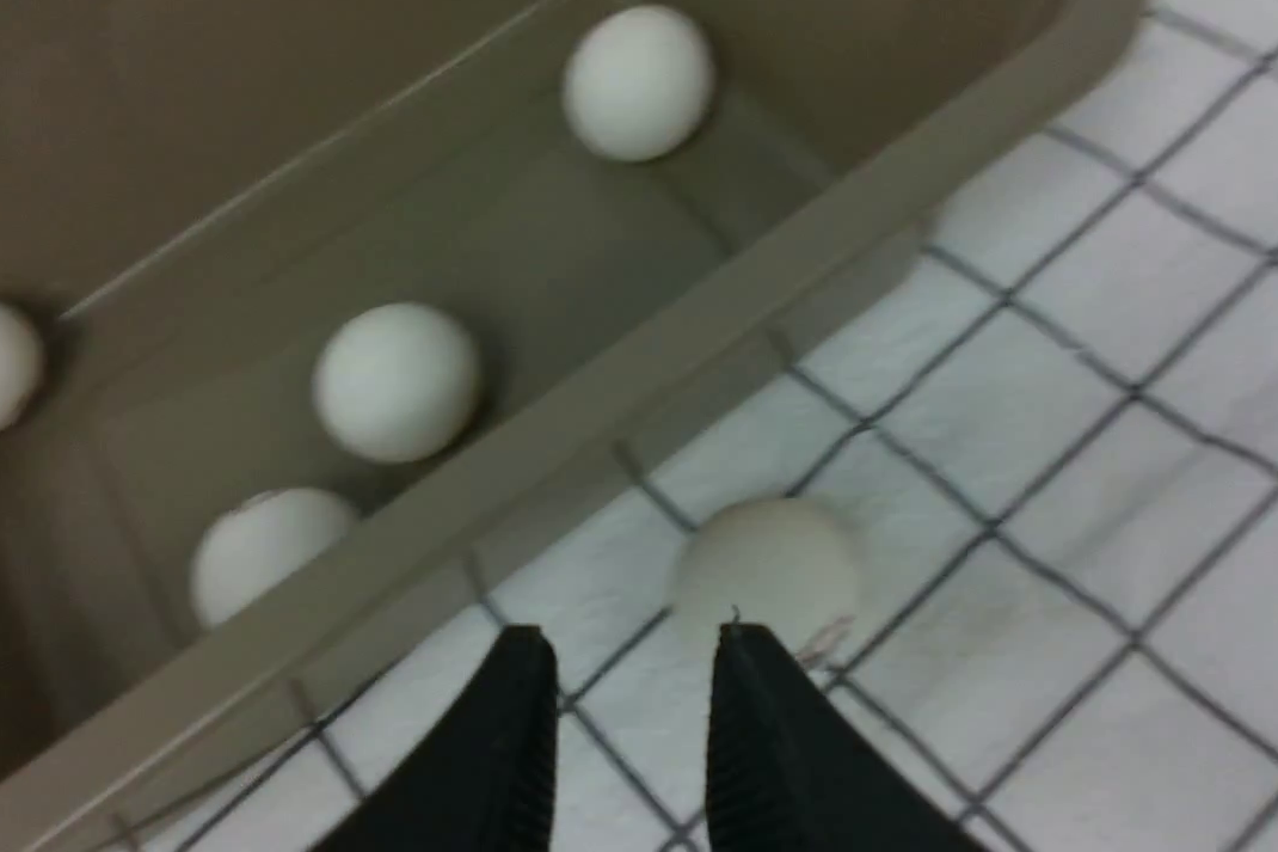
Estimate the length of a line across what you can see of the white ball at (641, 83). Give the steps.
Real span ≈ 4.1 cm
Opposite edges: (564, 83), (713, 83)
Apparent span = 713 − 564 = 149 px
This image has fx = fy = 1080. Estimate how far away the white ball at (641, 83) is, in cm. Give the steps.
Distance = focal length × real span / apparent span = 1080 × 4.1 / 149 = 29.7 cm
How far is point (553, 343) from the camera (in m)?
0.288
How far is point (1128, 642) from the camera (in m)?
0.224
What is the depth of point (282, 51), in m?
0.294
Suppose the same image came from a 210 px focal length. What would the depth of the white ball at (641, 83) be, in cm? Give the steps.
Distance = focal length × real span / apparent span = 210 × 4.1 / 149 = 5.8 cm
